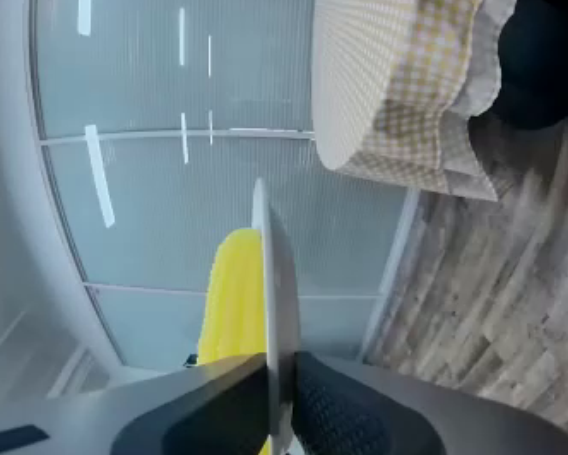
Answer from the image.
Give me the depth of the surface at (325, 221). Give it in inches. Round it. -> 60 in.
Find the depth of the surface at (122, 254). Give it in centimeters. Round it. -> 158 cm from the camera.
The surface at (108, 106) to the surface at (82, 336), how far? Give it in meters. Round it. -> approx 2.10 m
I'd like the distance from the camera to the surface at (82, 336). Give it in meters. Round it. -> About 1.97 m.
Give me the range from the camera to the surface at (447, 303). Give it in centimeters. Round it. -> Estimated at 115 cm.
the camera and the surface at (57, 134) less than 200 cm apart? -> yep
